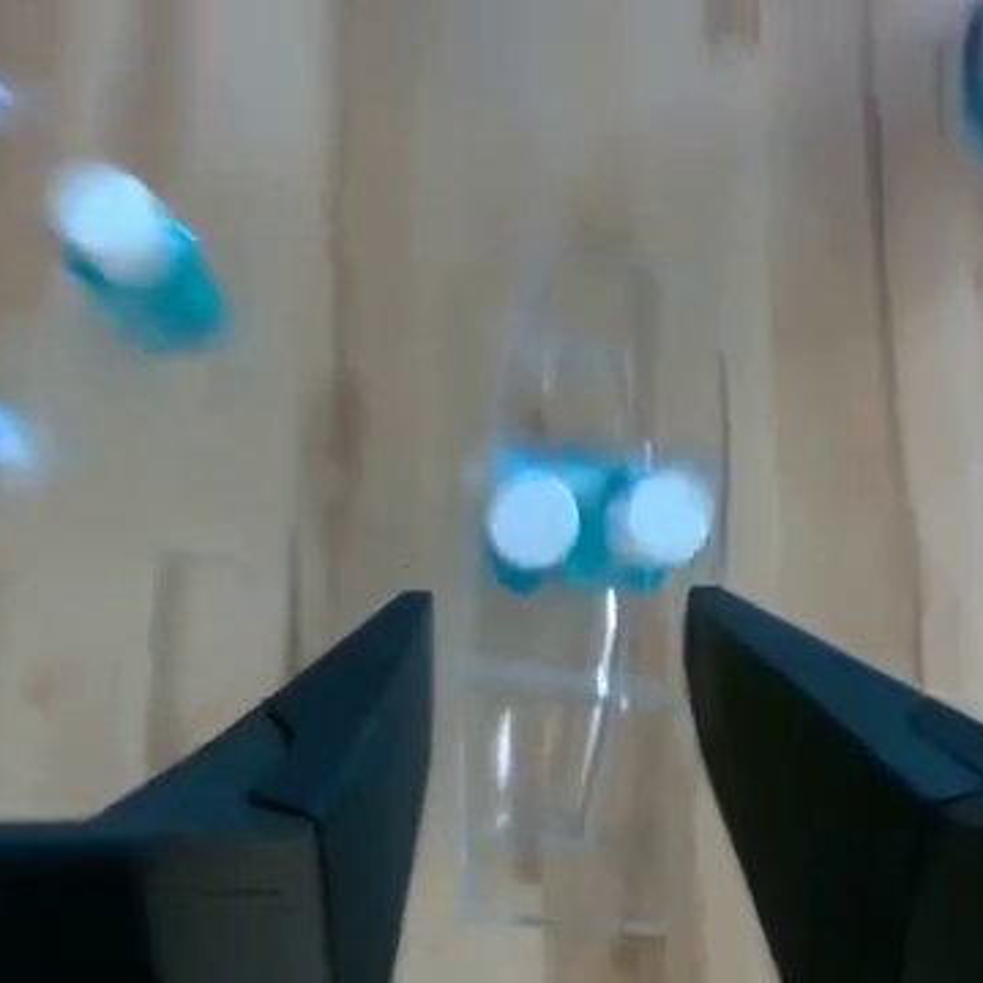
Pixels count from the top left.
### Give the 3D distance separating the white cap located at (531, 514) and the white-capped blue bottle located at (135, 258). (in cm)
Roughly 11.8 centimeters.

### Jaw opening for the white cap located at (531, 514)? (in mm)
That'd be about 23 millimeters.

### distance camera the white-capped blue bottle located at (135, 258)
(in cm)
That's 22.2 centimeters.

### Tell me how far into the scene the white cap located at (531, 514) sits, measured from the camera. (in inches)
It's 8.6 inches away.

